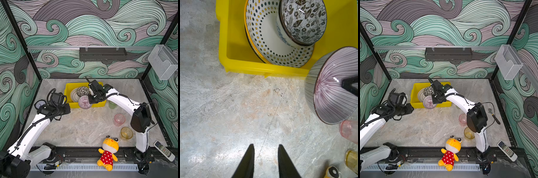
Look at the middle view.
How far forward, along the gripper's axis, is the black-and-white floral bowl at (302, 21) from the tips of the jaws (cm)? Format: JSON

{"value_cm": 24.6}

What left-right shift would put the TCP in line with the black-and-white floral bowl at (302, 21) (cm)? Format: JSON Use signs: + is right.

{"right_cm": 10.0}

